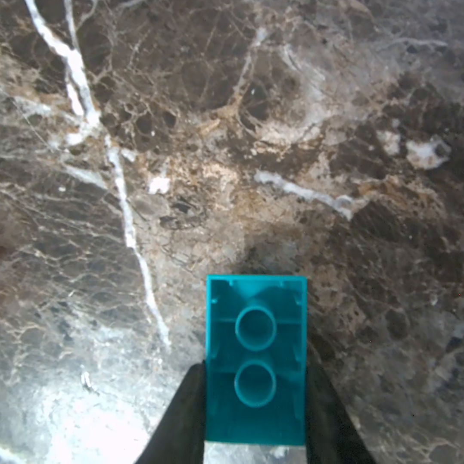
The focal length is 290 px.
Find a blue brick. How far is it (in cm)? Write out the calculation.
Pixel: (256, 306)
Endpoints: (206, 359), (305, 360)
Apparent span = √((305 - 206)² + (360 - 359)²) = 99 px
True span ≈ 3.1 cm
Depth = focal length · true span / apparent span = 290 · 3.1 / 99 = 9.1 cm
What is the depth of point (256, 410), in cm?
9.0
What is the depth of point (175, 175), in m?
0.122
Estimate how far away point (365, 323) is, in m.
0.113
